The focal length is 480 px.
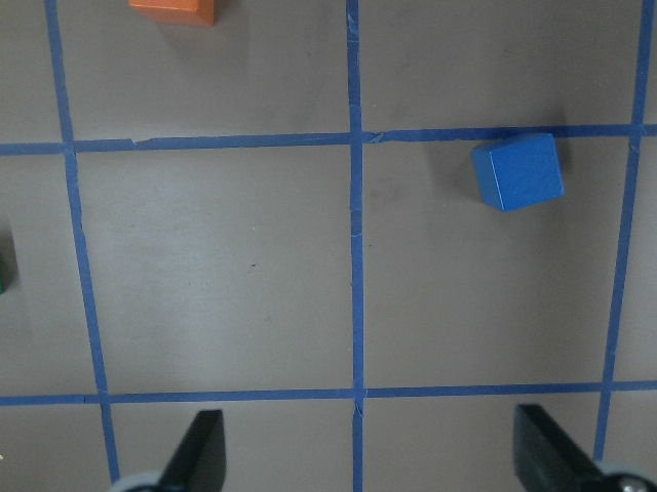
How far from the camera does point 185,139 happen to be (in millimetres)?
405

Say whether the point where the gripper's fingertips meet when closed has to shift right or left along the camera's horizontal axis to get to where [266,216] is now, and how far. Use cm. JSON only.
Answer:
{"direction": "left", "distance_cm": 6.8}

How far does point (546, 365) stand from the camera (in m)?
0.450

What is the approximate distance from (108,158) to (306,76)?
0.600 feet

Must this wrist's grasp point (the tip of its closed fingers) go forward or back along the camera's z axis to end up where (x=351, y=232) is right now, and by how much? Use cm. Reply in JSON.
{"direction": "forward", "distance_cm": 26.2}

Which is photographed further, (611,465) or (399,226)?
(611,465)

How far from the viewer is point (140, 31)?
1.265 ft

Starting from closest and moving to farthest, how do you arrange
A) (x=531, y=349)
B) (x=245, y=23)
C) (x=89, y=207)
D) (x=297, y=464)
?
(x=245, y=23) < (x=89, y=207) < (x=531, y=349) < (x=297, y=464)

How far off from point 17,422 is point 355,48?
1.560 ft

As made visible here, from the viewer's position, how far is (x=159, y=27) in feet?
1.263

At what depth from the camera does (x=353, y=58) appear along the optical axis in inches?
15.35

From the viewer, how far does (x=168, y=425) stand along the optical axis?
466 mm

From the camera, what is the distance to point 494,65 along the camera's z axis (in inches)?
15.37

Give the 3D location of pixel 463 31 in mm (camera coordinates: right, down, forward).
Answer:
(107, -174, 385)

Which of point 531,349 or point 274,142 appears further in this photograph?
point 531,349

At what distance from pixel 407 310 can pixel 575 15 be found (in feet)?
0.922

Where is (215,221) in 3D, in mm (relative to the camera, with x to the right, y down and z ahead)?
(-102, -21, 421)

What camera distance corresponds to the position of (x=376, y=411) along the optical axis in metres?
0.462

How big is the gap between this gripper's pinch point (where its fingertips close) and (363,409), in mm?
318

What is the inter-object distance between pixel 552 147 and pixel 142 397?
16.66 inches

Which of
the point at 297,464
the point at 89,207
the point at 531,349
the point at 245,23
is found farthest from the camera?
the point at 297,464

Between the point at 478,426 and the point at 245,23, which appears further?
the point at 478,426

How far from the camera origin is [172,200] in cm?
41.7

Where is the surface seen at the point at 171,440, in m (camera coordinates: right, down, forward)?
(-0.156, 0.192, 0.470)

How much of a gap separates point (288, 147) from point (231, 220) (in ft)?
0.270

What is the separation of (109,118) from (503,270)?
366 millimetres

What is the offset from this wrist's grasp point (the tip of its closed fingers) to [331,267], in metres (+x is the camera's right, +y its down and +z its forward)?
(-0.011, -0.039, 0.270)
